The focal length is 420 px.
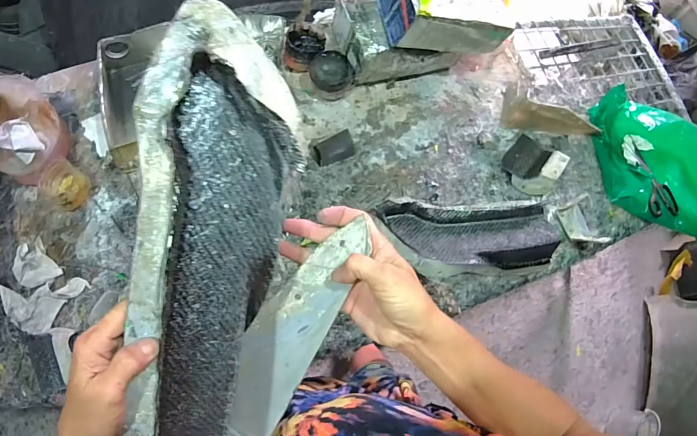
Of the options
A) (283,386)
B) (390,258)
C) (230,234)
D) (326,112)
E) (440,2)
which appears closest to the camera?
(230,234)

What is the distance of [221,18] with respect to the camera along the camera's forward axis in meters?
0.297

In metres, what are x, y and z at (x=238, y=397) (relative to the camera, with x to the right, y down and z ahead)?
(-0.117, 0.196, 0.414)

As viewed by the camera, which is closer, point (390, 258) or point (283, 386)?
point (390, 258)

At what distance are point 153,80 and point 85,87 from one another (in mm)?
638

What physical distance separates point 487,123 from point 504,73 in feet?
0.540

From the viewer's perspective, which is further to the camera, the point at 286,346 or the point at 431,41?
the point at 431,41

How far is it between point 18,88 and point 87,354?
0.527 metres

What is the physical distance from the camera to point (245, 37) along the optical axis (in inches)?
12.17

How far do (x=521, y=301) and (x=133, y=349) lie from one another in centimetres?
160.8

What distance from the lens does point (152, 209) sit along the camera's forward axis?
0.895ft

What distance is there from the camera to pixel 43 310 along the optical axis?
57.9 centimetres

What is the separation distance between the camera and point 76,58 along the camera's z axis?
4.086 feet

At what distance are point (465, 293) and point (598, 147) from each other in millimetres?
515

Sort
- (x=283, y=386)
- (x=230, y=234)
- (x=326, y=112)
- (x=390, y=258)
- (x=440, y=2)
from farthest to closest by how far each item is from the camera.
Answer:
(x=326, y=112), (x=440, y=2), (x=283, y=386), (x=390, y=258), (x=230, y=234)

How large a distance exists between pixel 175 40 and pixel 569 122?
848 mm

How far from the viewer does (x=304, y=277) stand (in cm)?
39.2

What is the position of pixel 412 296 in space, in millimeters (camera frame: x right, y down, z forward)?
(53, 66, 342)

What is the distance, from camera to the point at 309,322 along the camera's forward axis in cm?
39.4

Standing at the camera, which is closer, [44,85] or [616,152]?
[44,85]

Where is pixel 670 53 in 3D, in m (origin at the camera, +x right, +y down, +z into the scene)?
(1.778, -0.855, 1.658)

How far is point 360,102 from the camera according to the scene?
2.713 ft

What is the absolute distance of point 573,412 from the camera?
0.357 metres
